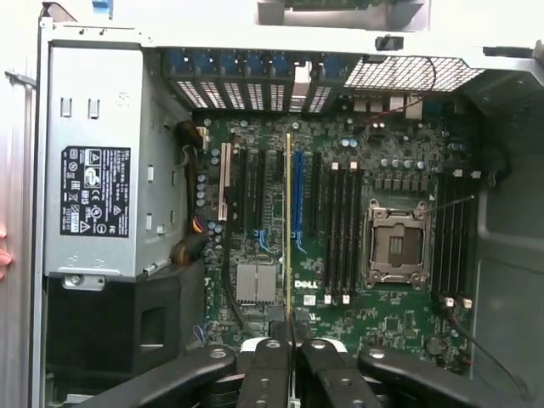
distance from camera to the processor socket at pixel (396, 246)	38.0 cm.
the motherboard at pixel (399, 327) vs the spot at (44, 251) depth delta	14.6 cm.
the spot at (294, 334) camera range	12.5 cm.
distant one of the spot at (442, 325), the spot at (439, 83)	The spot at (442, 325).
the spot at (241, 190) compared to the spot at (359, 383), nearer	The spot at (359, 383).
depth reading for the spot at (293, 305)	38.5 cm.
